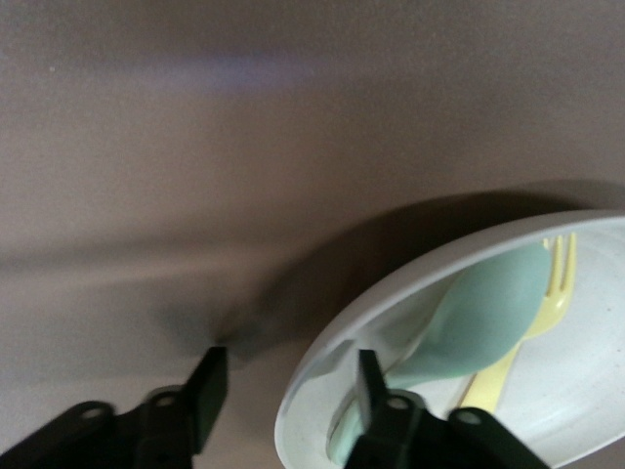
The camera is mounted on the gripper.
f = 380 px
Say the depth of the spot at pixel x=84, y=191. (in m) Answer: 0.108
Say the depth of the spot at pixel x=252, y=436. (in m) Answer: 0.202
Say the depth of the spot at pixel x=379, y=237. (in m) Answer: 0.136
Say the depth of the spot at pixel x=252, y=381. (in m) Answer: 0.174
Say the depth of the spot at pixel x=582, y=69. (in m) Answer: 0.109
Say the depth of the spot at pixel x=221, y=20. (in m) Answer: 0.089
